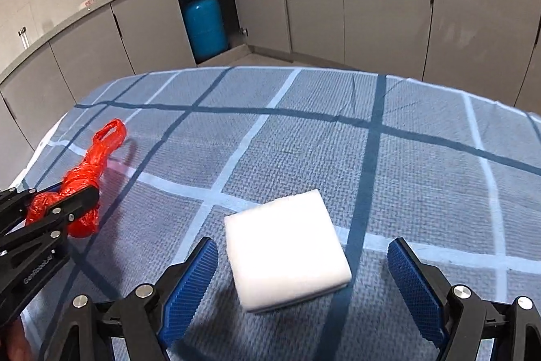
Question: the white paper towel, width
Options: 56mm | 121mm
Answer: 56mm

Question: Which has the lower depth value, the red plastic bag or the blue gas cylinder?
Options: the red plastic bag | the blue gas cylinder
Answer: the red plastic bag

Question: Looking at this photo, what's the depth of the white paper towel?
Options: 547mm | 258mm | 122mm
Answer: 122mm

